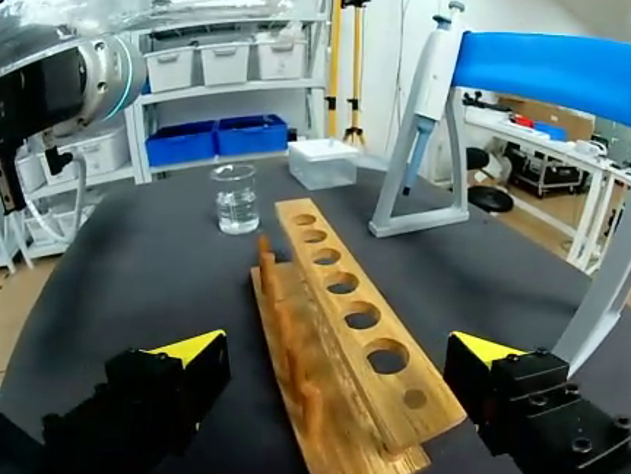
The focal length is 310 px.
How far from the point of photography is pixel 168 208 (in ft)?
1.663

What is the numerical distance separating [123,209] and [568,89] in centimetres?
67.0

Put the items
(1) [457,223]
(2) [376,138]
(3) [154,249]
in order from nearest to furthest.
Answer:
(3) [154,249]
(1) [457,223]
(2) [376,138]

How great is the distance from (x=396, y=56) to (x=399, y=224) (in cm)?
243.4

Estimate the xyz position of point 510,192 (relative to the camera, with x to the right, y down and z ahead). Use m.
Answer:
(1.978, -0.447, 2.666)

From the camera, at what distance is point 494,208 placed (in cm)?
151.7

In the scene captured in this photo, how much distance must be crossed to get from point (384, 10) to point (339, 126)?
1107 mm

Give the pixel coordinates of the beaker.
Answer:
(234, 196)

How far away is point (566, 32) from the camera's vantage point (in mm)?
2513

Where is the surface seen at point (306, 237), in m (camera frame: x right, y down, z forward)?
(-0.007, 0.000, 0.240)

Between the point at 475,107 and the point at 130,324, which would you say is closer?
the point at 130,324

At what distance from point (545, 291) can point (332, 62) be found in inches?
65.28

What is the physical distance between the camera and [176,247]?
38.8 centimetres

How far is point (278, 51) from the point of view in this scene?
1490 mm

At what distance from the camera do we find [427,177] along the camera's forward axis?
282.2cm

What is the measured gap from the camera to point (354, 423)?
0.168 m

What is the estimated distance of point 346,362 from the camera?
0.439 feet

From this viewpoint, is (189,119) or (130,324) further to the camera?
(189,119)
